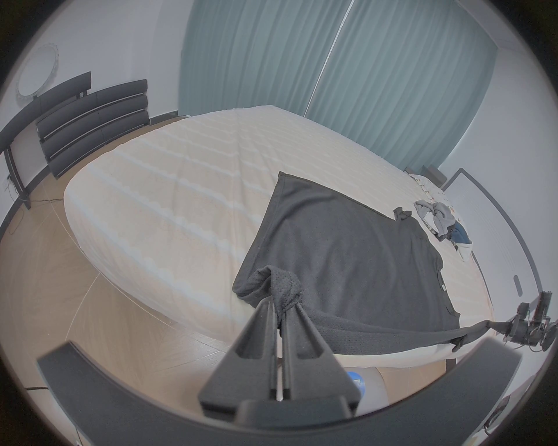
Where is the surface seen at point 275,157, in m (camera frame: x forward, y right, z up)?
(0.420, -0.007, 0.193)

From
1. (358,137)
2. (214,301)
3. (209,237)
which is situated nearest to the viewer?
(214,301)

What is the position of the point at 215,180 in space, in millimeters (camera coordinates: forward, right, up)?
(281, -123, 85)

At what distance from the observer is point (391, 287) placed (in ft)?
0.770

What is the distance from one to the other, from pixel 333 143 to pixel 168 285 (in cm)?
92.7

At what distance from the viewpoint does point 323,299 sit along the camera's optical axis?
0.189 meters

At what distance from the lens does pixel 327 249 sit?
249 mm

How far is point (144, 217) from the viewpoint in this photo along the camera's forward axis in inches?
7.25

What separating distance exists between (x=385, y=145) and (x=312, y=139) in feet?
4.030

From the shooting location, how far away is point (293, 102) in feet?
4.090

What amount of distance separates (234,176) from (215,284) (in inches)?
8.71

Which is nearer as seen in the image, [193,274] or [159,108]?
[193,274]

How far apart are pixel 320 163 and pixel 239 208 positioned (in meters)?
0.369

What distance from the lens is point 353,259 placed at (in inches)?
9.90

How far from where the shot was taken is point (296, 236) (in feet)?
0.812

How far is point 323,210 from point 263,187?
13.4 cm

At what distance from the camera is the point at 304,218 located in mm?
279

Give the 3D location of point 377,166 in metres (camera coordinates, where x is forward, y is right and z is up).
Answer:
(0.800, 0.619, 0.353)

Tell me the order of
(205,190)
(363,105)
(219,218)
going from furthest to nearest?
(363,105), (205,190), (219,218)

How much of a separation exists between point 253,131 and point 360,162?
0.560m

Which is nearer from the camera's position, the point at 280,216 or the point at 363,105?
the point at 280,216

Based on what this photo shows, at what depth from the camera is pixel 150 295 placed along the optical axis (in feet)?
0.530

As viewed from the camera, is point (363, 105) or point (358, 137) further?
point (358, 137)
